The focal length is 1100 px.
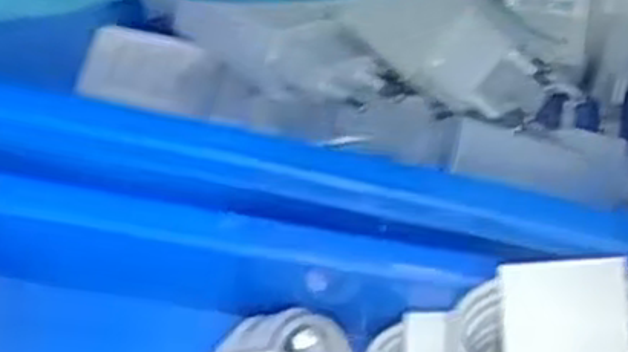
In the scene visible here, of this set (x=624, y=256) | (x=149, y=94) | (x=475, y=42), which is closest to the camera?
(x=624, y=256)

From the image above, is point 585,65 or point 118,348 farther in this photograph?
point 585,65

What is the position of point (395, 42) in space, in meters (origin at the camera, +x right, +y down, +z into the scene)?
(0.027, -0.044, 0.358)

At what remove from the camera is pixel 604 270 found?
31.3cm

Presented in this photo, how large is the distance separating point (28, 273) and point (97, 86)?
0.069 m

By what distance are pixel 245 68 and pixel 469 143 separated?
0.079m

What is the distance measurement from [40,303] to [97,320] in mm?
20

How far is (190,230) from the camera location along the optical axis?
0.339 meters

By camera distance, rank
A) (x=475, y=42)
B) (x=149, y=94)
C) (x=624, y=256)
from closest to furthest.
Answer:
(x=624, y=256) < (x=475, y=42) < (x=149, y=94)

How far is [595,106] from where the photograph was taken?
0.430 metres

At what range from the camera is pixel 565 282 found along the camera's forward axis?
315 mm

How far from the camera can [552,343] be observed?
12.32 inches

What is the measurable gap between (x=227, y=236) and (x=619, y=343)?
0.393 ft

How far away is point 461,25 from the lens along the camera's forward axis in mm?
352

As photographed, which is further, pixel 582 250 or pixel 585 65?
pixel 585 65

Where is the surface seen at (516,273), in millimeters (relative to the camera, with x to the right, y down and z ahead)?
(59, 28, 317)

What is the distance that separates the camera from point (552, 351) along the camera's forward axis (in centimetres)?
31.2

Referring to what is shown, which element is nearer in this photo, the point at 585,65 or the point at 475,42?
the point at 475,42

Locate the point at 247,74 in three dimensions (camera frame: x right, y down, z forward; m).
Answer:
(-0.022, -0.034, 0.372)

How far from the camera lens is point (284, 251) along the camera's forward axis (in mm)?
336

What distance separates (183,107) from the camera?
401 mm

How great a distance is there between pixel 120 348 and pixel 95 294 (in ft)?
0.071

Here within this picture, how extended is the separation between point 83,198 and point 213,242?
0.042m
